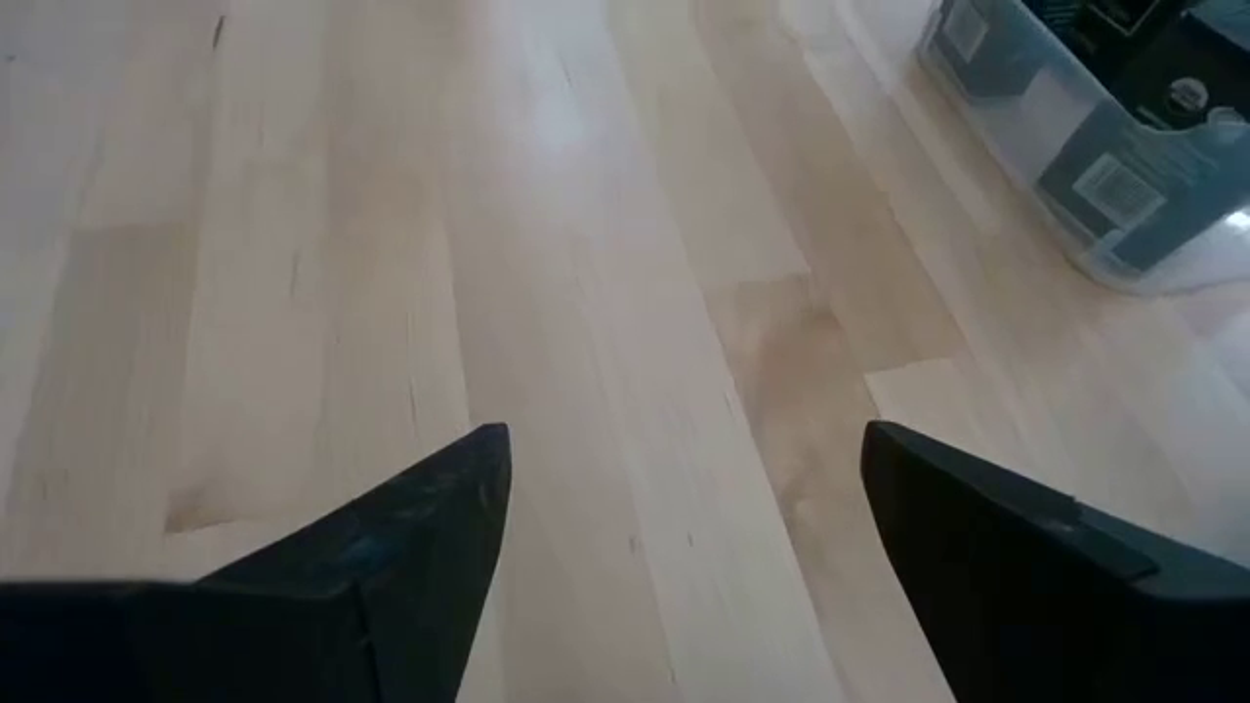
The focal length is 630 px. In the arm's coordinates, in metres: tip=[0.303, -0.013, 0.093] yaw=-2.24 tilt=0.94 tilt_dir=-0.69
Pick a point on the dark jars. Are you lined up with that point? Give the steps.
Dark jars: pixel (1182, 82)
Going straight down, the gripper lands at: (648, 589)
Error right in the image ≈ 0.188 m
Error up in the image ≈ 0.159 m
Image right, in the arm's axes = (cos(yaw), sin(yaw)) = (cos(-2.24), sin(-2.24)) = (-0.620, -0.784)
Image up, in the arm's axes = (-sin(yaw), cos(yaw)) = (0.784, -0.620)
Move = error right · image right + error up · image up = 0.188 · (-0.620, -0.784) + 0.159 · (0.784, -0.620) = (0.008, -0.246) m
Goal = tip + move = (0.303, -0.013) + (0.008, -0.246) = (0.311, -0.259) m
Length of the move = √(0.008² + (-0.246)²) = 0.246 m
Lined up (within 0.02 m)? 0.246 ≥ 0.02, so no
